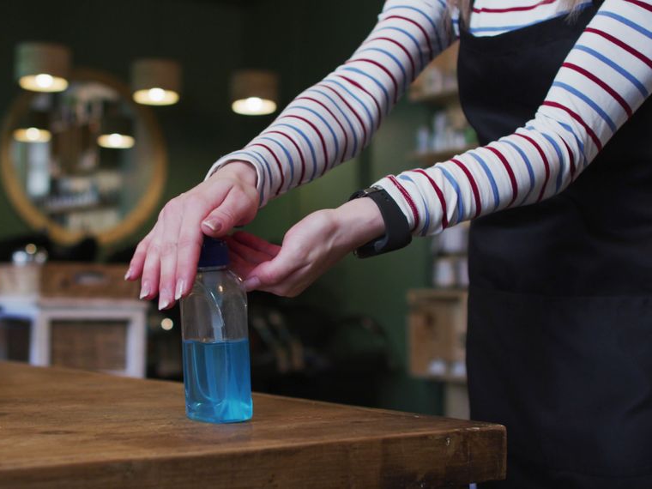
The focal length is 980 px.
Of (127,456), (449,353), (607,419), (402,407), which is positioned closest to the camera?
(127,456)

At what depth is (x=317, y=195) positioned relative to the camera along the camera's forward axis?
6.95m

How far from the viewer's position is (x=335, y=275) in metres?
6.74

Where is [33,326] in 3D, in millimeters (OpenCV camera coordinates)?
(-1109, 311, 3682)

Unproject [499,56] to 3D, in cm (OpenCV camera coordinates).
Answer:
(19, -21, 108)

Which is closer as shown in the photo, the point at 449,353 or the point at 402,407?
the point at 449,353

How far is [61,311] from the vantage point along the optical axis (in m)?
3.69

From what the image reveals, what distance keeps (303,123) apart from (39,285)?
9.57 ft

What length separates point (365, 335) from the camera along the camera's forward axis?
634cm

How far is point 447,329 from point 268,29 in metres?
3.52

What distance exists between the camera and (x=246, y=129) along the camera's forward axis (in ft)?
24.7

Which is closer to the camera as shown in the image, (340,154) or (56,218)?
(340,154)

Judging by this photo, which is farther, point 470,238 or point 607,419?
point 470,238

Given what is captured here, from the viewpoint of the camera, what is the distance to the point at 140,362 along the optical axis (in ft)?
12.3

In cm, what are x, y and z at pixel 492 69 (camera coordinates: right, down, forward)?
(19, -20, 110)

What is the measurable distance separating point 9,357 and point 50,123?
9.72 ft

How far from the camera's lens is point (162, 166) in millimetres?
7171

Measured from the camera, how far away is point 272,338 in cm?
562

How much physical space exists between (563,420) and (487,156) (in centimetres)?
30

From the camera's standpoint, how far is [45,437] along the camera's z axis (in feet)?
2.21

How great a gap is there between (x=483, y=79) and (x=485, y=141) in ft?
0.23

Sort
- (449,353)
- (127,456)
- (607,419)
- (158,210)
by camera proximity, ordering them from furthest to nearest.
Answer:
(158,210), (449,353), (607,419), (127,456)

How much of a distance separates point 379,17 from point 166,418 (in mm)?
631
